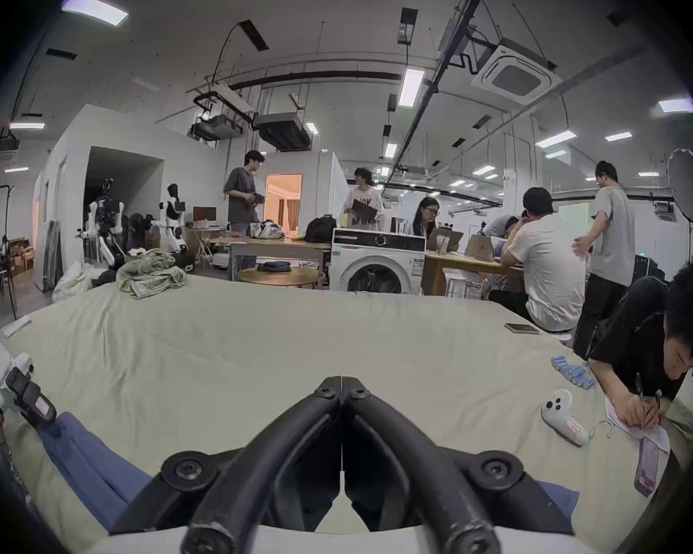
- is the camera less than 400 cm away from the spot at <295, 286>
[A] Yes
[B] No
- [A] Yes
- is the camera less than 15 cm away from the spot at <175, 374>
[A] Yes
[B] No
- [B] No
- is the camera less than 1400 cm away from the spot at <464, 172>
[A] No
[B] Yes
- [B] Yes
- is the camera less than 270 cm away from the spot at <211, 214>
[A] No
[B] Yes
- [A] No
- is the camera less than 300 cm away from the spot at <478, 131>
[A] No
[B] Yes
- [A] No
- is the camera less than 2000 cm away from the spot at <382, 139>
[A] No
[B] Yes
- [B] Yes
